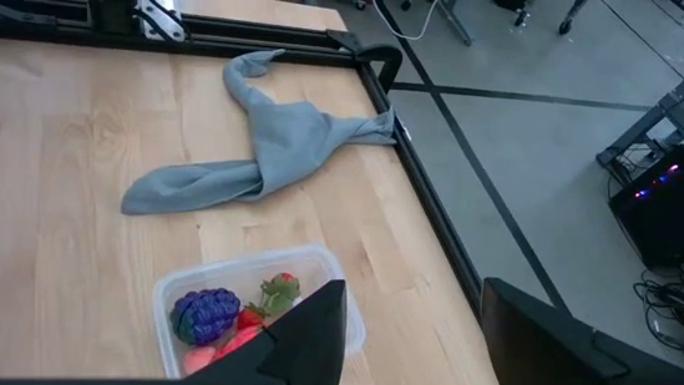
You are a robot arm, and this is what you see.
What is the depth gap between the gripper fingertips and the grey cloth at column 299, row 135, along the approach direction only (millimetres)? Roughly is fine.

426 millimetres.

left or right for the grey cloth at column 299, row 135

Left.

